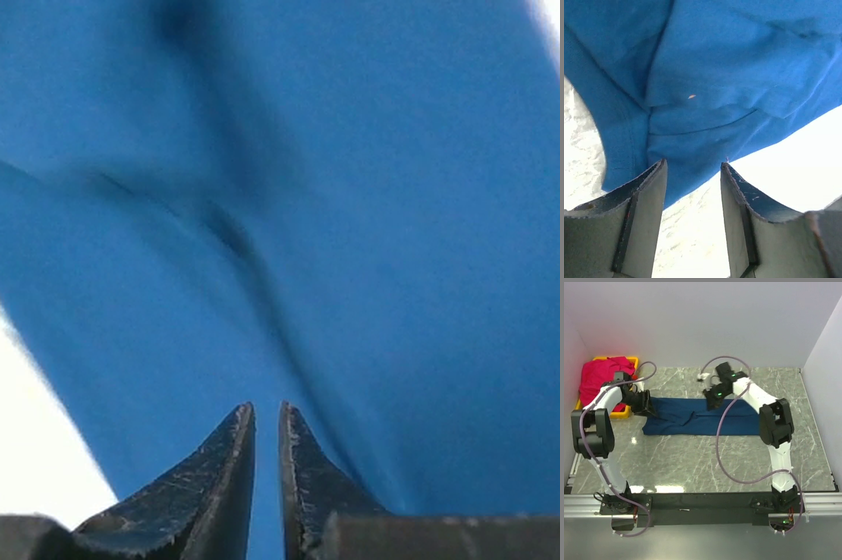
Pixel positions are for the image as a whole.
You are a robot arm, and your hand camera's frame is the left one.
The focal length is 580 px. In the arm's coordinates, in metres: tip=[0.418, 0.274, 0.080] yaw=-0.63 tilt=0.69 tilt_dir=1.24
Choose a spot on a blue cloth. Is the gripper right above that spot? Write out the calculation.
Blue cloth: pixel (392, 220)
Going straight down, the gripper lands at: (310, 368)
Error right in the image: about 0.026 m
Error up in the image: about 0.050 m
Image right, in the arm's axes = (cos(yaw), sin(yaw)) = (cos(-0.63), sin(-0.63)) = (0.808, -0.589)
Image up, in the arm's axes = (-sin(yaw), cos(yaw)) = (0.589, 0.808)
Move = error right * image right + error up * image up = 0.026 * (0.808, -0.589) + 0.050 * (0.589, 0.808) = (0.050, 0.025) m
Target = tip + move = (0.418, 0.274) + (0.050, 0.025) = (0.468, 0.299) m
Length of the move = sqrt(0.050^2 + 0.025^2) = 0.056 m
Lined up (within 0.02 m)? 0.056 >= 0.02, so no
